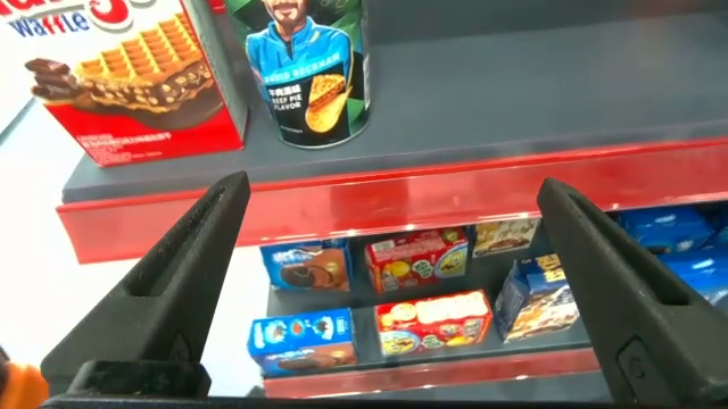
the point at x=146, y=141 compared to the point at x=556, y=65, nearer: point at x=146, y=141
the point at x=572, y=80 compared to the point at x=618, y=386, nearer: point at x=618, y=386
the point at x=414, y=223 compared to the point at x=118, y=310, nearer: point at x=118, y=310
